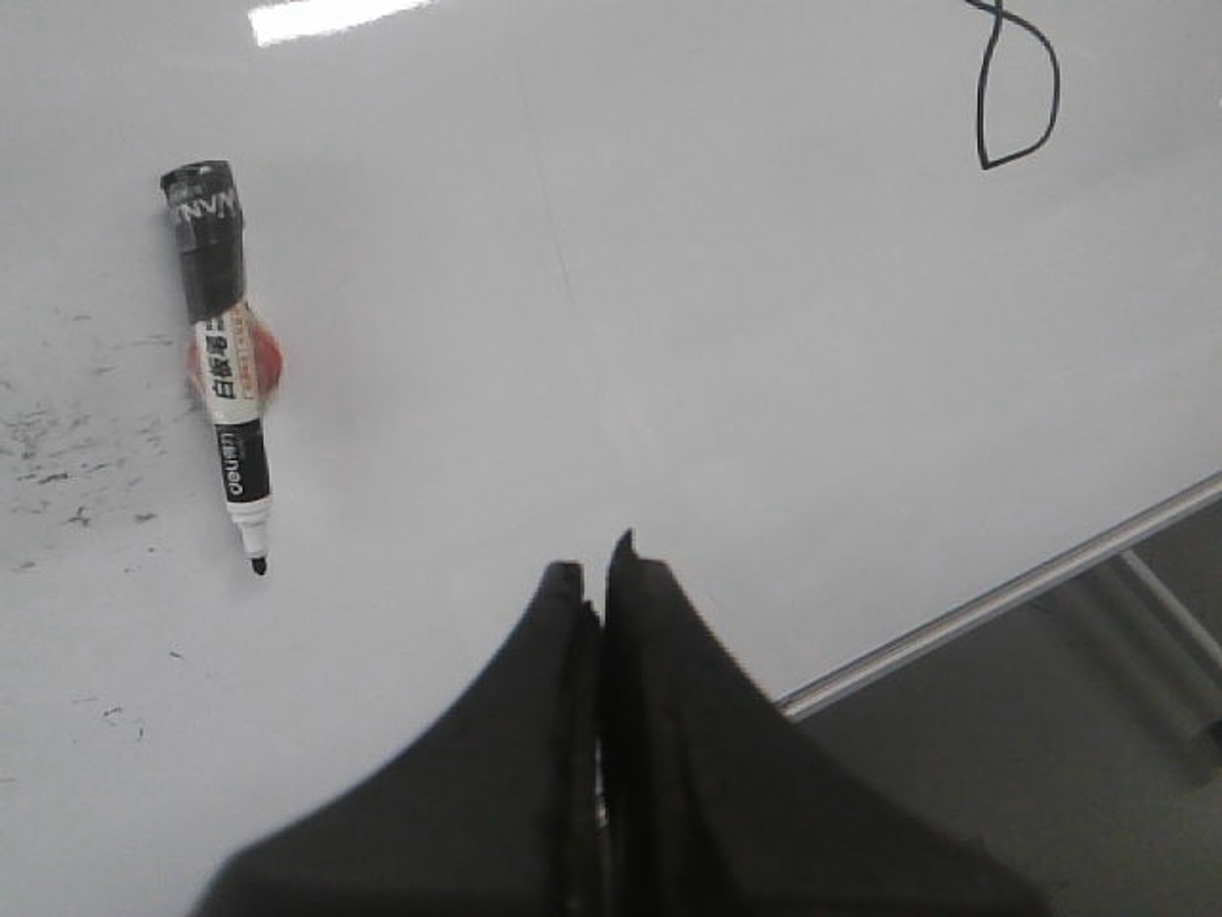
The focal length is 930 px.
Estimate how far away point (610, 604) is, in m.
0.12
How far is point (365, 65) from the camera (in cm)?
30.9
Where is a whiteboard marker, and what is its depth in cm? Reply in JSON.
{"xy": [201, 195], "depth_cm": 28.0}
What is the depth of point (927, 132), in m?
0.40
